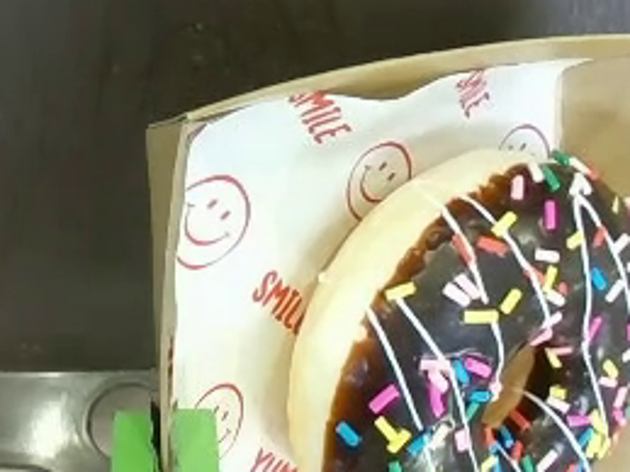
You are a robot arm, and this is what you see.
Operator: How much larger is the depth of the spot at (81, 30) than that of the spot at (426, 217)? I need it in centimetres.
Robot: The front-to-back separation from the spot at (426, 217) back to the spot at (81, 30) is 5.3 centimetres.
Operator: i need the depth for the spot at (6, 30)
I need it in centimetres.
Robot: As far as I can tell, the spot at (6, 30) is 21.4 centimetres from the camera.
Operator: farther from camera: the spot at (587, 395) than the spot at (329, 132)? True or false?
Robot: True
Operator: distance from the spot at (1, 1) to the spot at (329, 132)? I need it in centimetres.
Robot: A string stretched from the spot at (1, 1) to the spot at (329, 132) would measure 10.8 centimetres.
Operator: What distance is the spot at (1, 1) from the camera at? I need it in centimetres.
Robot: The z-distance from the camera to the spot at (1, 1) is 21.0 centimetres.
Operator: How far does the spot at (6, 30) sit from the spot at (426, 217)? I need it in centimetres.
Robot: Taking depth into account, the spot at (426, 217) and the spot at (6, 30) are 12.2 centimetres apart.
